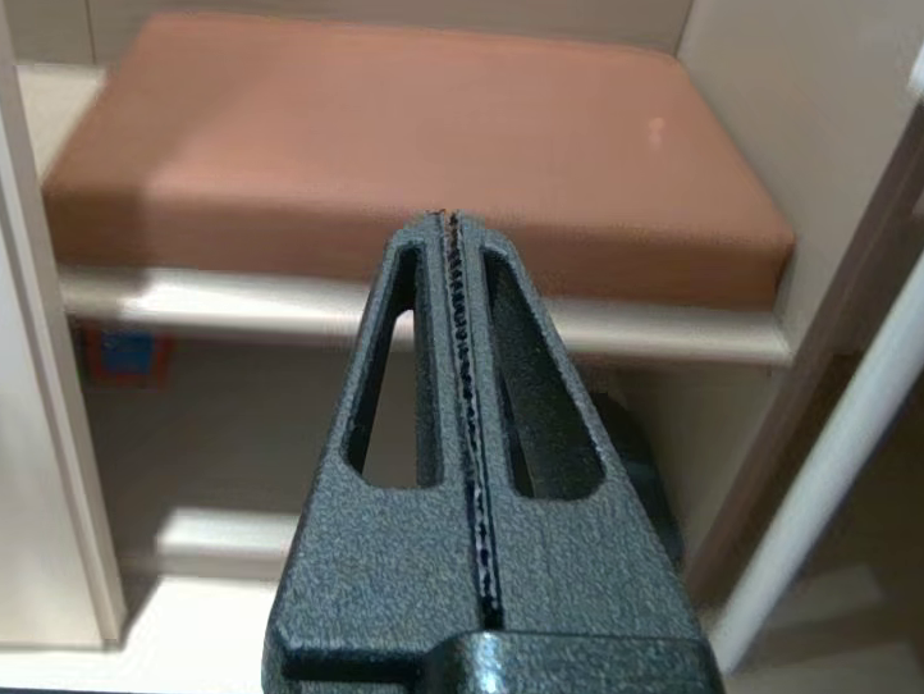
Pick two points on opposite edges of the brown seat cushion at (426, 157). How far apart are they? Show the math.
True size ≈ 68.1 cm
Edge pixels: (73, 134), (757, 180)
Size in pixels = √((757 - 73)² + (180 - 134)²) = 686 px
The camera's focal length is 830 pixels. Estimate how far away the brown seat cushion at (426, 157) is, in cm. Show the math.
Depth = focal length × true size / size in pixels = 830 × 68.1 / 686 = 82.4 cm
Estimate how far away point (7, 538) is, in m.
0.794
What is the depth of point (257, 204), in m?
0.743
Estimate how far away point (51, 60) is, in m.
1.138
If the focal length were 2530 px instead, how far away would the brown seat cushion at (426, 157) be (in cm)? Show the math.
Depth = focal length × true size / size in pixels = 2530 × 68.1 / 686 = 251.2 cm
